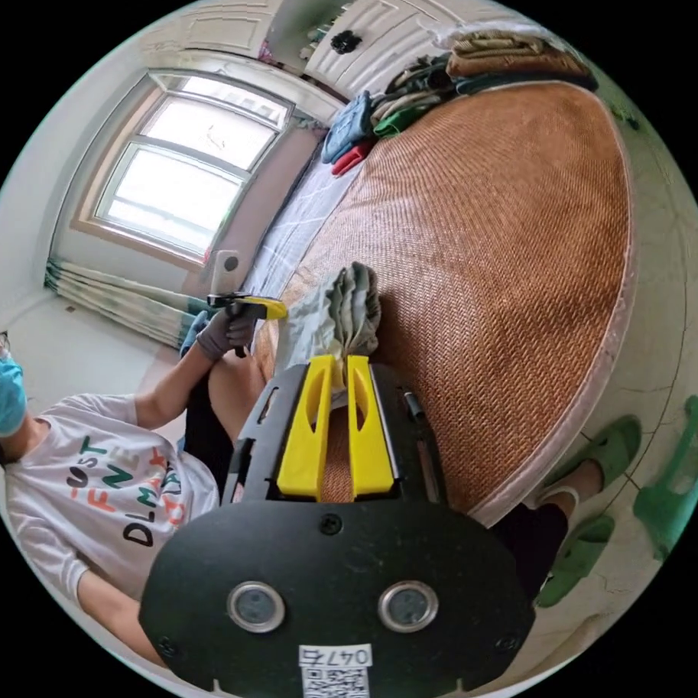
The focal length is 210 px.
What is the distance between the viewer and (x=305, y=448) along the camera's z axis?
0.222 feet

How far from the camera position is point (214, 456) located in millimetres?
392

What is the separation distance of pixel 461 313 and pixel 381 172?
47.1 cm

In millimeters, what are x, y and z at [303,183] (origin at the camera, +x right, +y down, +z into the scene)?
(-332, -1244, 1332)

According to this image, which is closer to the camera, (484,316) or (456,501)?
(456,501)

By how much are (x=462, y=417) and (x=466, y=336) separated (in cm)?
6.5

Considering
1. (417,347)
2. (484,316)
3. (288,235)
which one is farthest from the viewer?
(288,235)

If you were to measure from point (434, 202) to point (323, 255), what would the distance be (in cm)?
29.8

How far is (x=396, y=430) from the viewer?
74mm

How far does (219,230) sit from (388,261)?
1.965 m

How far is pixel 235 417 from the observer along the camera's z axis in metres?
0.401

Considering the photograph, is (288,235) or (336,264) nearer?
(336,264)

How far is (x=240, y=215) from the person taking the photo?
1.552 metres

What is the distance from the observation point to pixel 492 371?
134mm

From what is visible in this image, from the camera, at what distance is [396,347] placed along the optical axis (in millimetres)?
215

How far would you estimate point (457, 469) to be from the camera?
12.8cm

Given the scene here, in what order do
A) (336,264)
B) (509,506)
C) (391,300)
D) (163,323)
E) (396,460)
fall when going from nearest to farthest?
(396,460)
(509,506)
(391,300)
(336,264)
(163,323)

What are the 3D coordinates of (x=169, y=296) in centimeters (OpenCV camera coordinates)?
(-153.8, -47.8, 143.6)

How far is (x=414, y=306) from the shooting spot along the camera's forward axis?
0.216m

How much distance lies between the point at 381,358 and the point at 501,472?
0.154 m

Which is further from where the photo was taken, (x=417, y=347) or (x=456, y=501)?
(x=417, y=347)

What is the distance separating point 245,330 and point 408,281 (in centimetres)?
32.6

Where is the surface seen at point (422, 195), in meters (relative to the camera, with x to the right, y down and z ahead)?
(0.110, -0.233, 0.268)
